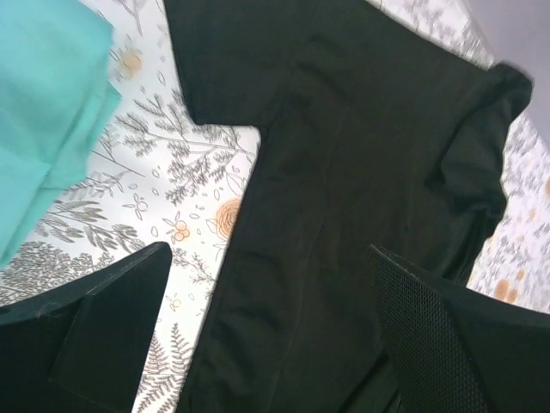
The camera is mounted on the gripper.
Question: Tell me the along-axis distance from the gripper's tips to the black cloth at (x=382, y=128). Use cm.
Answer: Estimated 23.4 cm.

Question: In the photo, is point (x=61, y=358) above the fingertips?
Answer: No.

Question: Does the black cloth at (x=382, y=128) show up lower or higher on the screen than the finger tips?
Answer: In the picture, the black cloth at (x=382, y=128) appears higher than the finger tips.

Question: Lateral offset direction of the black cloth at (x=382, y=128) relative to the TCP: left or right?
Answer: Pretty sure it's right.

